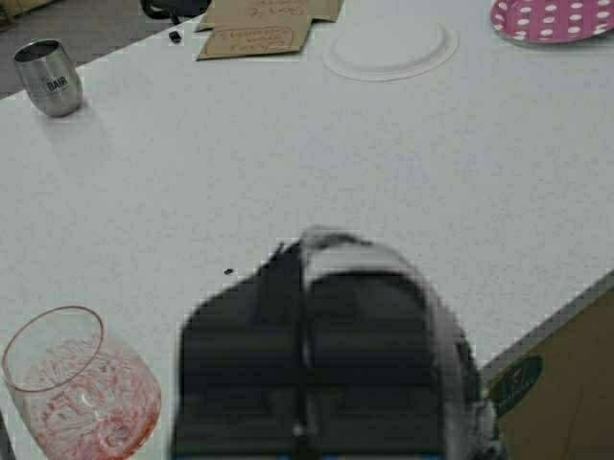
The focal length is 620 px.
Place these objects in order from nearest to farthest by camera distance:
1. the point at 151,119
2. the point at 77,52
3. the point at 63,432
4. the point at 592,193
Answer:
the point at 63,432
the point at 592,193
the point at 151,119
the point at 77,52

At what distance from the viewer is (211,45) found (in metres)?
1.06

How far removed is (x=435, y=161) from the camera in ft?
2.47

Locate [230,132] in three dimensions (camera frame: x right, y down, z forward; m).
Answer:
(-0.143, -0.116, 0.867)

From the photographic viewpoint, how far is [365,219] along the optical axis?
0.70 metres

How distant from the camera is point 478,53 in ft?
3.01

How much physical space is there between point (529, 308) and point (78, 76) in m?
0.78

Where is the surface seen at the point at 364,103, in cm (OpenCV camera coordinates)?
(4.3, -15.6, 86.7)

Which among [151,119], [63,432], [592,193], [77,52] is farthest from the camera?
[77,52]

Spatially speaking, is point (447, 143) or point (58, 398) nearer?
point (58, 398)

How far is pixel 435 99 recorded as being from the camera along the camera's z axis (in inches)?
33.39

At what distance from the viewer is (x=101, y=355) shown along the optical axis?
0.39 meters

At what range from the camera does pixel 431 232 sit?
0.67m

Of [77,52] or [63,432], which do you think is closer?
[63,432]

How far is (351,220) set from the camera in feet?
2.30

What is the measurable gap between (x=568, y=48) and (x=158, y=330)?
68.0cm

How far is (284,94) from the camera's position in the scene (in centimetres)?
91.8

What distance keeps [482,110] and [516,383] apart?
354 millimetres

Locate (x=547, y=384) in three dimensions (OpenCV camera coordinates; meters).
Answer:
(0.250, 0.199, 0.721)

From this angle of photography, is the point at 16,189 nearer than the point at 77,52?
Yes

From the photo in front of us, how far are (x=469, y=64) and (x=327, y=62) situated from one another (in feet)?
0.71

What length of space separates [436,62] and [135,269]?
0.52 metres

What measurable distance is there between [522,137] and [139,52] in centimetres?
70.3
